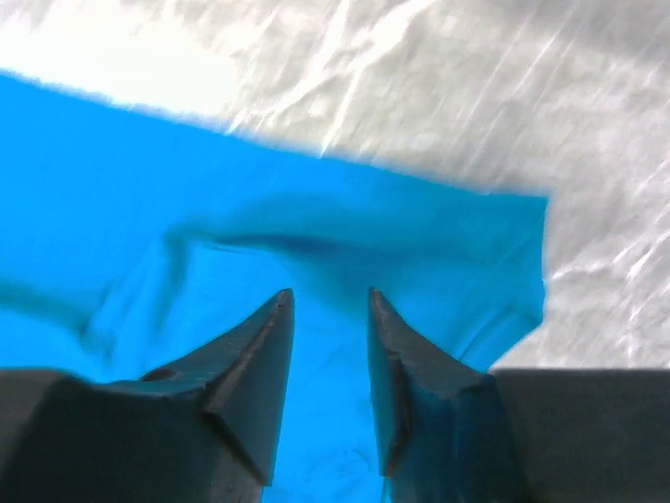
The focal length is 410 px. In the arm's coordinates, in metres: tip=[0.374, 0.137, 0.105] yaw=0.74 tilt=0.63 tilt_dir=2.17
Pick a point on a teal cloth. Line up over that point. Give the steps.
Teal cloth: at (315, 230)
Where the gripper would land: (319, 241)
Offset right in the image ≈ -0.002 m
Offset up in the image ≈ 0.007 m
Image right, in the arm's axes = (cos(yaw), sin(yaw)) = (cos(0.74), sin(0.74)) = (0.738, 0.674)
Image up, in the arm's axes = (-sin(yaw), cos(yaw)) = (-0.674, 0.738)
Move = offset right * image right + offset up * image up = -0.002 * (0.738, 0.674) + 0.007 * (-0.674, 0.738) = (-0.006, 0.004) m
New position = tip + move = (0.374, 0.137) + (-0.006, 0.004) = (0.368, 0.141) m
Distance to move = sqrt((-0.006)^2 + 0.004^2) = 0.007 m
Lined up to begin with (within 0.02 m)? 0.007 < 0.02, so yes
